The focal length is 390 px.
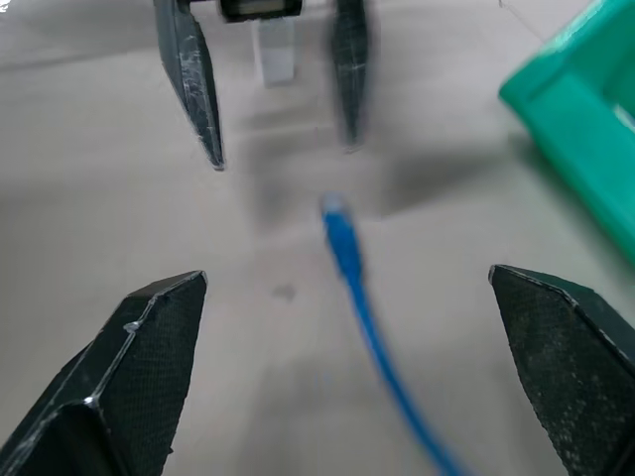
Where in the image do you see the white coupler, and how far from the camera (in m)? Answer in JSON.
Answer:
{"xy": [275, 50], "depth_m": 0.201}

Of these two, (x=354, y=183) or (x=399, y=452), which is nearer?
(x=399, y=452)

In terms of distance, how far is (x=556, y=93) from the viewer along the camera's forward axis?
17.3 cm

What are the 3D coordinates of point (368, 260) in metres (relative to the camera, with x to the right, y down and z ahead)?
(0.022, 0.009, 0.154)

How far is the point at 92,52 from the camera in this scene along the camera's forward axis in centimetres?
23.1

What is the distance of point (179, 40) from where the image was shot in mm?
133

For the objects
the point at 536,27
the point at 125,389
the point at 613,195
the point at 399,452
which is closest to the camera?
the point at 125,389

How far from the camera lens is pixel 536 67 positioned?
0.565 feet

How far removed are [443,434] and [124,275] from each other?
0.399ft

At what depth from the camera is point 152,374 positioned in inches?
2.75

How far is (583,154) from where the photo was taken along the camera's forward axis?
16.6 centimetres

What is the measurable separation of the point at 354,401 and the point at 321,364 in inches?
0.62

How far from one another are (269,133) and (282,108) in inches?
0.77

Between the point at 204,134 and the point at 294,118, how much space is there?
0.075m

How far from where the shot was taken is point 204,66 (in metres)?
0.134

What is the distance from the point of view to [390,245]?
6.22 inches

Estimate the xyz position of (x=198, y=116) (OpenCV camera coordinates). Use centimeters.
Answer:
(-3.8, -4.1, 13.3)

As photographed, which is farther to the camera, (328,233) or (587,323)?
(328,233)
